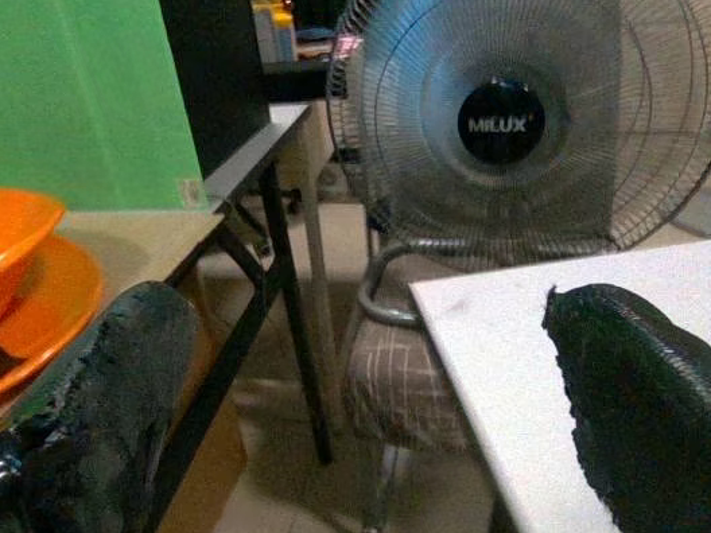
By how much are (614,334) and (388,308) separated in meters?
0.650

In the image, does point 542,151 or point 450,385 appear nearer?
point 450,385

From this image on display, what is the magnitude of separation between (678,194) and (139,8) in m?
0.579

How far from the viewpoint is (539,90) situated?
0.603 metres

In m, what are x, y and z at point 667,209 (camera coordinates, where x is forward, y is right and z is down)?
(0.631, 0.352, -0.065)

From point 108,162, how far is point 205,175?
3.72 inches

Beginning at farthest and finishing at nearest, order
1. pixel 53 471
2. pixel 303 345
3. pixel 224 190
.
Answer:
pixel 303 345
pixel 224 190
pixel 53 471

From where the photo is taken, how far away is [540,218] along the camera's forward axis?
0.697 meters

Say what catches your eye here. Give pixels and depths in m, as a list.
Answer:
- chair (408,374): 0.654 m
- standing fan (523,105): 0.610 m

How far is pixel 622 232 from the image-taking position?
676 millimetres

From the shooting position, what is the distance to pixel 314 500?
95.6 cm

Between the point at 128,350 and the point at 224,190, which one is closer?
the point at 128,350

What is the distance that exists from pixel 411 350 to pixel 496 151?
0.258m

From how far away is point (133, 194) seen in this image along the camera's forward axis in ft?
1.757

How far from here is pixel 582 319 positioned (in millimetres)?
90

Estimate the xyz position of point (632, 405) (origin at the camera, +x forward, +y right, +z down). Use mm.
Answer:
(77, 38, 19)

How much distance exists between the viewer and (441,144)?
680mm

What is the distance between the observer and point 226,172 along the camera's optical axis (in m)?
0.579
